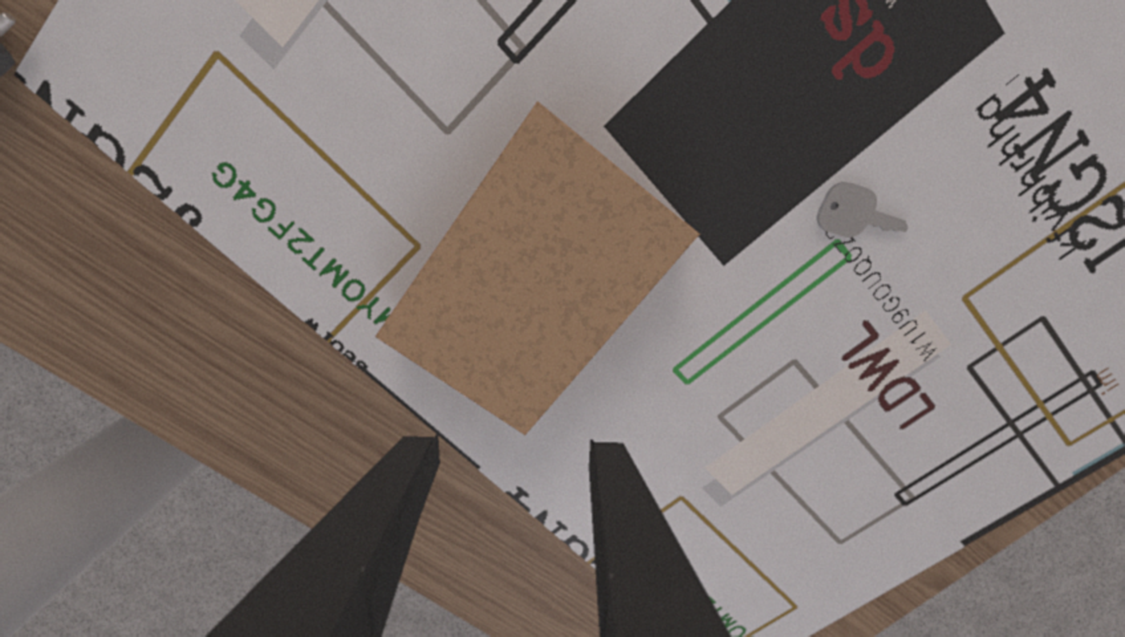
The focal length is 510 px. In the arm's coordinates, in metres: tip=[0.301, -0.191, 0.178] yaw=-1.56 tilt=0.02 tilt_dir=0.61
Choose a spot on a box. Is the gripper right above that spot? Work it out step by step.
Box: at (535, 272)
Going straight down, the gripper lands at: (540, 305)
Error right in the image ≈ -0.002 m
Error up in the image ≈ 0.015 m
Image right, in the arm's axes = (cos(yaw), sin(yaw)) = (cos(-1.56), sin(-1.56)) = (0.011, -1.000)
Image up, in the arm's axes = (-sin(yaw), cos(yaw)) = (1.000, 0.011)
Move = error right * image right + error up * image up = -0.002 * (0.011, -1.000) + 0.015 * (1.000, 0.011) = (0.015, 0.002) m
Goal = tip + move = (0.301, -0.191) + (0.015, 0.002) = (0.316, -0.189) m
Length of the move = sqrt(0.015^2 + 0.002^2) = 0.015 m
Lined up (within 0.02 m)? 0.015 < 0.02, so yes
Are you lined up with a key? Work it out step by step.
Key: at (855, 211)
Going straight down, the gripper lands at: (540, 305)
Error right in the image ≈ 0.144 m
Error up in the image ≈ 0.041 m
Image right, in the arm's axes = (cos(yaw), sin(yaw)) = (cos(-1.56), sin(-1.56)) = (0.011, -1.000)
Image up, in the arm's axes = (-sin(yaw), cos(yaw)) = (1.000, 0.011)
Move = error right * image right + error up * image up = 0.144 * (0.011, -1.000) + 0.041 * (1.000, 0.011) = (0.043, -0.144) m
Goal = tip + move = (0.301, -0.191) + (0.043, -0.144) = (0.344, -0.335) m
Length of the move = sqrt(0.043^2 + (-0.144)^2) = 0.150 m
Lined up (within 0.02 m)? 0.150 >= 0.02, so no
